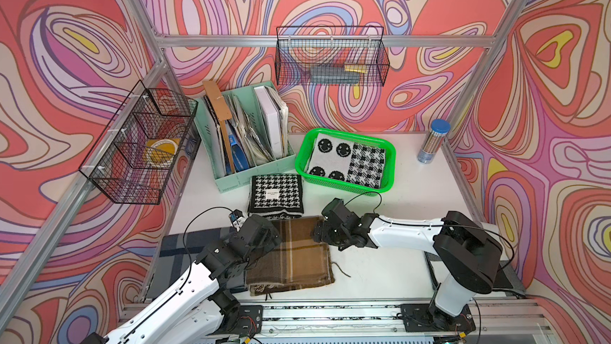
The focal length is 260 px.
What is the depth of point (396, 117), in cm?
120.6
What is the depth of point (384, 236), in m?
0.59
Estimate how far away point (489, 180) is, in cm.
97.3
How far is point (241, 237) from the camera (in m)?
0.59
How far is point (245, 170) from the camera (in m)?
0.99
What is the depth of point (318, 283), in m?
0.78
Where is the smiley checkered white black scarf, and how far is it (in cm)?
(335, 158), 108.0 cm
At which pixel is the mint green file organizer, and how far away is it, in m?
(246, 131), 0.928 m
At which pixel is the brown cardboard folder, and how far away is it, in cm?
(224, 114), 81.4 cm
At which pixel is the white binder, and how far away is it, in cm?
(270, 106), 95.3 cm
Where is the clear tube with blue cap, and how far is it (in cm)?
(439, 128), 98.1 cm
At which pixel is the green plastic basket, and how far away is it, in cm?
(356, 162), 105.7 cm
